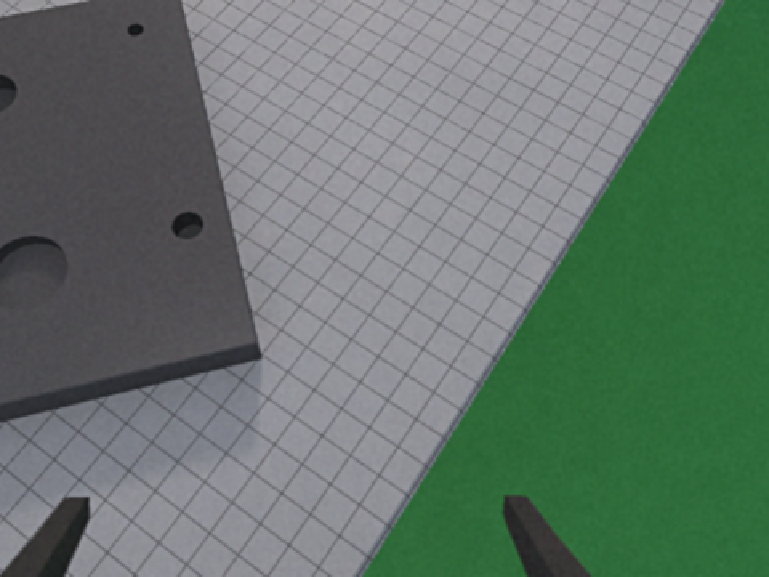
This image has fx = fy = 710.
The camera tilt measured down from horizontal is 65°.
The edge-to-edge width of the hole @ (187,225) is 10 mm.
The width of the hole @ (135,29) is 6 mm.
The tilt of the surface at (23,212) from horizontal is 0°.
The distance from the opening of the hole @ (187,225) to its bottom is 9 mm.
